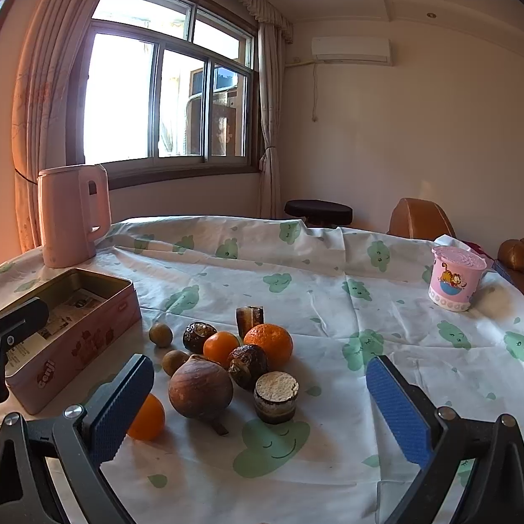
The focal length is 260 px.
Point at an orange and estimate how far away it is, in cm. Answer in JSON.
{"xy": [273, 338], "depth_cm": 22.7}
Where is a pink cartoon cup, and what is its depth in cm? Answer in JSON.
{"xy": [457, 269], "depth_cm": 30.4}
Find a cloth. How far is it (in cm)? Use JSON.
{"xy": [348, 307], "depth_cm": 33.0}
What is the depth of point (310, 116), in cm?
215.4
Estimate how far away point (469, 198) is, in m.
1.688
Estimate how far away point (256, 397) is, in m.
0.178
